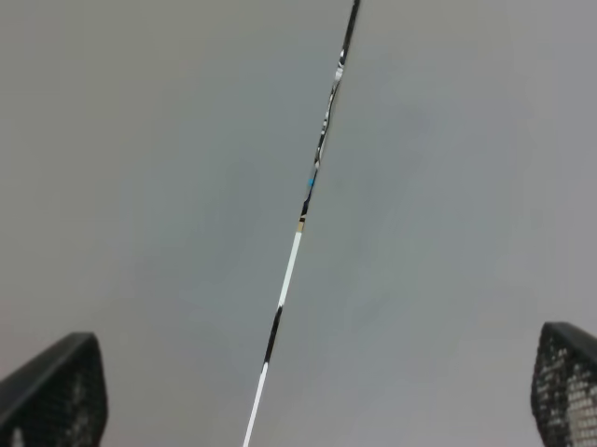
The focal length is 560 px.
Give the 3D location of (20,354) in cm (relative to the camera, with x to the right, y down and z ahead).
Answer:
(-17.6, 8.1, 36.2)

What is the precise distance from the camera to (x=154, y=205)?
0.333 meters

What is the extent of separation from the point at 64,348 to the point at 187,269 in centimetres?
23.4

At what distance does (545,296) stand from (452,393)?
0.081 m

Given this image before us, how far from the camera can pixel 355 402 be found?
35.9 cm

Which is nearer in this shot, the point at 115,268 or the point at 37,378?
the point at 37,378

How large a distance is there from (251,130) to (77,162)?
0.101 m

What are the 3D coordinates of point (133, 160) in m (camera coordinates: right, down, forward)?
(-0.094, -0.039, 0.327)

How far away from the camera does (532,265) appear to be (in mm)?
331

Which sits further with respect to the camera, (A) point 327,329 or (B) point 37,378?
(A) point 327,329

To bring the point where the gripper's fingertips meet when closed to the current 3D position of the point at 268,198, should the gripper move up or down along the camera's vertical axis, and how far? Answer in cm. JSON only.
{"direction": "up", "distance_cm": 4.8}

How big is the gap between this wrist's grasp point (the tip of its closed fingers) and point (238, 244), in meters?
0.226

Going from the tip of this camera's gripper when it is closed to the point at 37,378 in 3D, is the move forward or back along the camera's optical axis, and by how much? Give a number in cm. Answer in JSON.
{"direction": "back", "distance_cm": 2.4}

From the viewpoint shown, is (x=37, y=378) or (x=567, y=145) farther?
(x=567, y=145)

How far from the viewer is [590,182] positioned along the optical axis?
1.044 feet

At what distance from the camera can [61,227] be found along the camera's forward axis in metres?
0.335

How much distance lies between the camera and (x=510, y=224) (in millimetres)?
331

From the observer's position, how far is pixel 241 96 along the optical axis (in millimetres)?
323

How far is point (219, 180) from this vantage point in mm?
333

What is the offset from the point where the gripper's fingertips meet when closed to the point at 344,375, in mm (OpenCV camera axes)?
(26, 63, 236)

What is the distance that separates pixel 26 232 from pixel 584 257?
12.75 inches

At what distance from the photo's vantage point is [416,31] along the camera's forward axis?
1.039 feet

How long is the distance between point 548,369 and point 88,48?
0.288 meters

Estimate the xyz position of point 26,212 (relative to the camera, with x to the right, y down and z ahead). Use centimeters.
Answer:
(-15.8, -0.8, 33.2)

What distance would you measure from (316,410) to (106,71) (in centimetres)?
24.1
